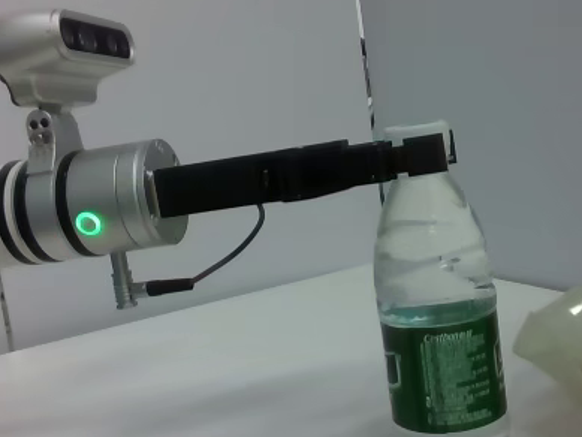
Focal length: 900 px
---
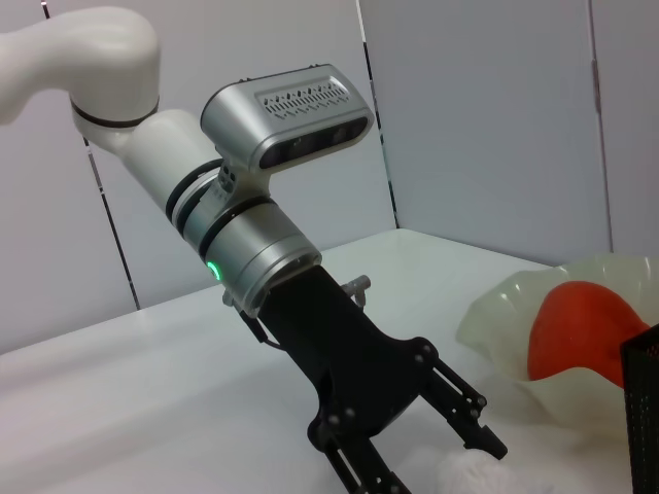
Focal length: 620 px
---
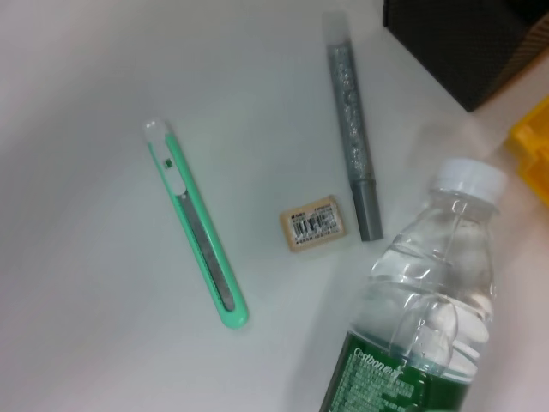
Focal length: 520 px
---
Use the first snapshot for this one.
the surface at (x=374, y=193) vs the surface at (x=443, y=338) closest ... the surface at (x=443, y=338)
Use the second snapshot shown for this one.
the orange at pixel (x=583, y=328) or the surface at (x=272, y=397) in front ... the orange at pixel (x=583, y=328)
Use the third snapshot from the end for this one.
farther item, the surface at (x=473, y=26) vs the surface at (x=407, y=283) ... the surface at (x=473, y=26)
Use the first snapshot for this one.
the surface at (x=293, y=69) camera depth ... 95 centimeters
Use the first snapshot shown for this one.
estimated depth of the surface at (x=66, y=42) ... 47 centimeters
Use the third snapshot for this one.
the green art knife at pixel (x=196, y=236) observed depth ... 29 centimeters
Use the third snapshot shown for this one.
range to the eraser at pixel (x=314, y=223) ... 28 centimeters
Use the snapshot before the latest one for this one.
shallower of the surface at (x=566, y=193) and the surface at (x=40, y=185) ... the surface at (x=566, y=193)
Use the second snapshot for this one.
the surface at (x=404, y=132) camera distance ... 89 centimeters
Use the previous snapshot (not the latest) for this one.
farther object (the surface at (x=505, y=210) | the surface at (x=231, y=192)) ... the surface at (x=505, y=210)
